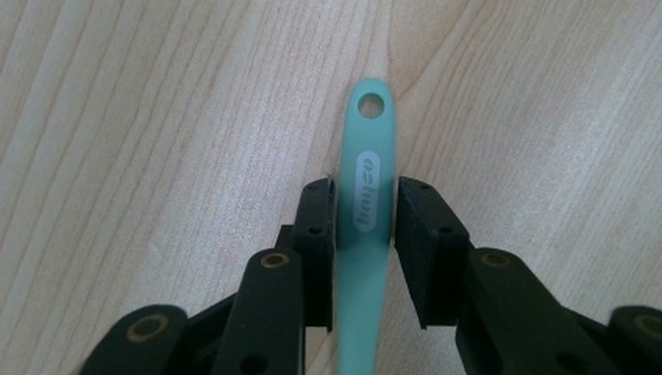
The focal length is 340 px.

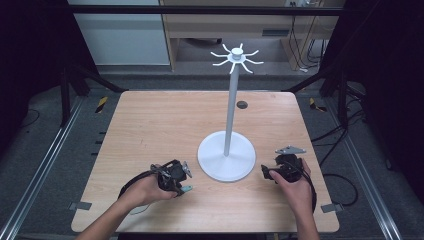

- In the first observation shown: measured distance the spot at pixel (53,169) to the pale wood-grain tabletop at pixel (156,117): 39mm
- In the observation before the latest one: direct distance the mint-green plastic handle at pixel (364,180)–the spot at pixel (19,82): 117mm
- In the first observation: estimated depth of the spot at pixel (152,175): 112mm
